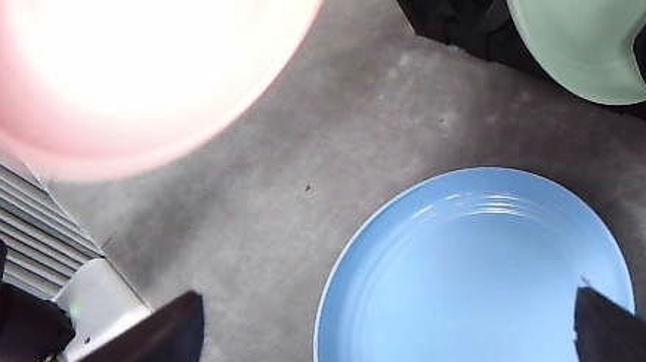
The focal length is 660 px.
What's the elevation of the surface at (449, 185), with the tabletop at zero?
It's 1.0in up.
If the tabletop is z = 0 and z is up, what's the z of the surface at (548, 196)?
Its height is 1.0in.
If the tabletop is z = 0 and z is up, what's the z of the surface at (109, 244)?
It's 0.0in up.
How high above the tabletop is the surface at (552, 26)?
Its height is 3.8in.
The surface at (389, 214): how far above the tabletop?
It's 1.0in up.
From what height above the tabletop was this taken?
The camera is at 15.1in.
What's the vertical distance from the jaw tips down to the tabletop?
The drop is 10.9in.
